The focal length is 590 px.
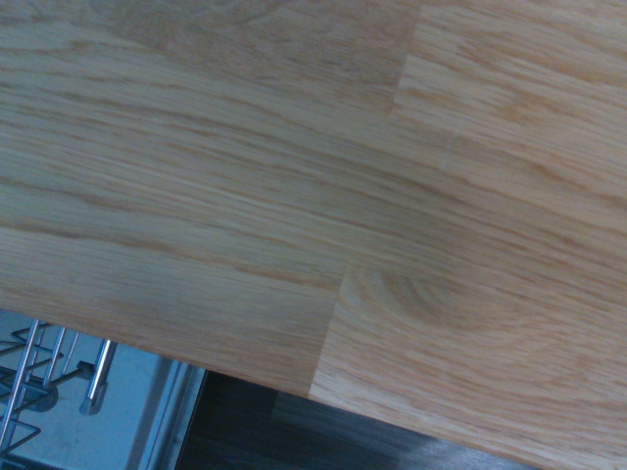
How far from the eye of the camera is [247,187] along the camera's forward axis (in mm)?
169

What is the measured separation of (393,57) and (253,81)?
0.040 meters

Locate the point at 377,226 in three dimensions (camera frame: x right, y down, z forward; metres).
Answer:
(0.018, -0.001, 0.170)

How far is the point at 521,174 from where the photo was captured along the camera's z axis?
0.168 metres

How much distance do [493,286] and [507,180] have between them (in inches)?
1.19

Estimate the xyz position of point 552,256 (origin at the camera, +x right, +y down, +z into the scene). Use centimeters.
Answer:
(6.7, 0.8, 17.0)

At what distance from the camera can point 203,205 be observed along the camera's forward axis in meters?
0.169

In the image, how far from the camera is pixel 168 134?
6.62 inches

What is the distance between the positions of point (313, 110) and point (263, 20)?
2.9 cm

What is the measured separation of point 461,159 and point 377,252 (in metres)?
0.035

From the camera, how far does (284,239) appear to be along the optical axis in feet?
0.557

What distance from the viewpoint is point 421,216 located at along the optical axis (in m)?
0.169

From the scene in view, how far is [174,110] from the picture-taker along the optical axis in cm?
16.8

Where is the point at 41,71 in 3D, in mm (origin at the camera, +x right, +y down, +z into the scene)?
(-76, -44, 168)

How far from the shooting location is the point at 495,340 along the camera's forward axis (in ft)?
0.561

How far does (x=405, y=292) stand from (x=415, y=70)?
63 millimetres

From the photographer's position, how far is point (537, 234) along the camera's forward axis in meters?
0.169

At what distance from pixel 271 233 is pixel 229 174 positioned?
0.021 metres
